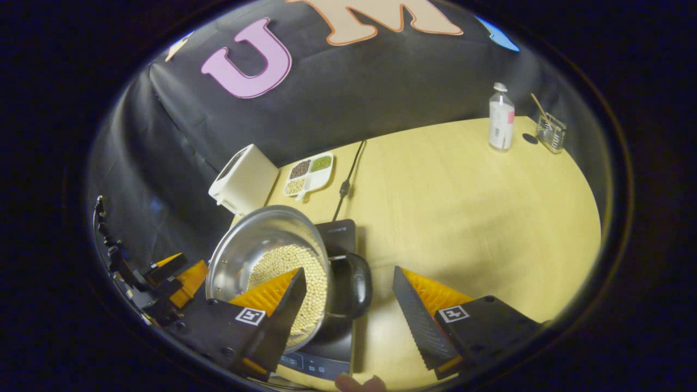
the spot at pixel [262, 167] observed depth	53 cm
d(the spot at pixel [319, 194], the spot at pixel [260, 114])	34 cm
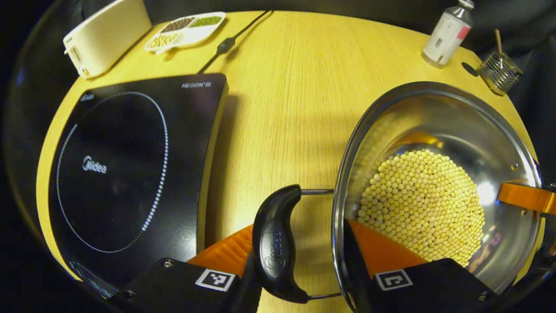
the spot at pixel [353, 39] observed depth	29 cm
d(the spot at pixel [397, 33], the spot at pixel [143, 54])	54 cm
